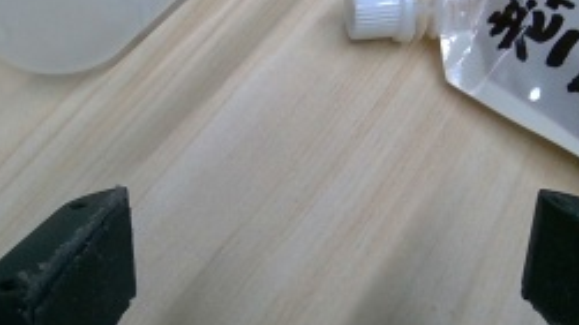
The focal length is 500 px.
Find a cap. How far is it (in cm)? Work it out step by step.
Pixel: (379, 1)
Opposite edges: (347, 6), (414, 6)
Apparent span = 414 - 347 = 67 px
Actual span ~ 2.0 cm
Distance = focal length * actual span / apparent span = 500 * 2.0 / 67 = 14.9 cm
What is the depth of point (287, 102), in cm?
15.0
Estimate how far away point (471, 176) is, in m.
0.144
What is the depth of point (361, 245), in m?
0.132
